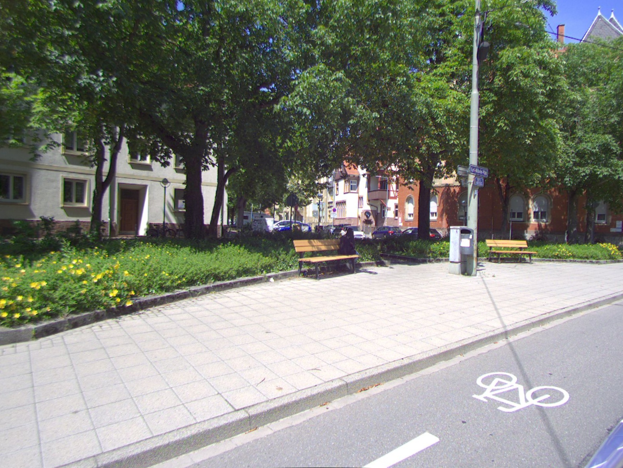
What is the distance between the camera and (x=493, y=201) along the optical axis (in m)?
35.2

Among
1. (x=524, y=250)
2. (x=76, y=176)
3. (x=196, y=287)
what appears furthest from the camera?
(x=76, y=176)

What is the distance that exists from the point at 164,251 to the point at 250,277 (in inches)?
86.2

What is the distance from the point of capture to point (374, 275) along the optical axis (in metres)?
9.53

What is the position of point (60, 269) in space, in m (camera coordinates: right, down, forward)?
(-3.10, 0.42, 4.88)

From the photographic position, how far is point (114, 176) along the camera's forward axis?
82.6 ft

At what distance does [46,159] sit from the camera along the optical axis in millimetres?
22351

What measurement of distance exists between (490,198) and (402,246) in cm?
2334

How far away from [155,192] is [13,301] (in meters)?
24.2

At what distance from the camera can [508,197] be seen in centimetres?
3210

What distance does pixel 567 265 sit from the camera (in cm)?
1421

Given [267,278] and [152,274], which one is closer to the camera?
[152,274]

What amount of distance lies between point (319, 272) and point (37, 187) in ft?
66.4

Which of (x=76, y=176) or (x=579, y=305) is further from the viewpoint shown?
(x=76, y=176)

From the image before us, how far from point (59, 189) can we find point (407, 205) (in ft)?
106

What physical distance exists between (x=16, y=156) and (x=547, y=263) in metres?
26.3

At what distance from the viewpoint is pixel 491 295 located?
778 centimetres

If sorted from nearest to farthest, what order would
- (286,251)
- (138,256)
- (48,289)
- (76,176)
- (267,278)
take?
(48,289) → (138,256) → (267,278) → (286,251) → (76,176)

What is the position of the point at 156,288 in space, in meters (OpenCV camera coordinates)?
(-2.38, 0.81, 6.04)

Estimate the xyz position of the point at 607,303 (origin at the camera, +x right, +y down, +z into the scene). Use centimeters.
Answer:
(619, 139, 792)

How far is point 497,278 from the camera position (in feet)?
33.5

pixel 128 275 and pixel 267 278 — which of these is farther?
pixel 267 278

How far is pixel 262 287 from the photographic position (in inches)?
289
